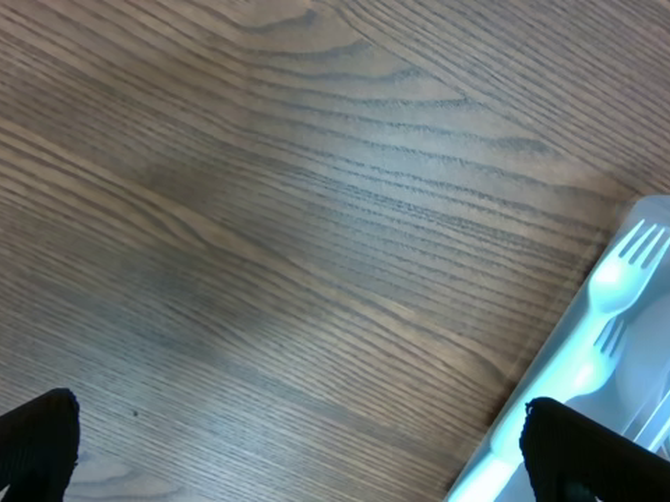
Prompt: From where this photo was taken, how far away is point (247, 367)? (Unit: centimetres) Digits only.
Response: 26.4

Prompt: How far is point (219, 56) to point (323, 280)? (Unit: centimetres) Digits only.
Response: 13.2

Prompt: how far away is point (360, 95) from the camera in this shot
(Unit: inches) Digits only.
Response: 9.6

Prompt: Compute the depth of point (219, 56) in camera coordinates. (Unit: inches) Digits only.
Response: 9.0

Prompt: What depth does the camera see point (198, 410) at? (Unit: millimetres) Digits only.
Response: 265

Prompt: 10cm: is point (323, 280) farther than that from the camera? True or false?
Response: True

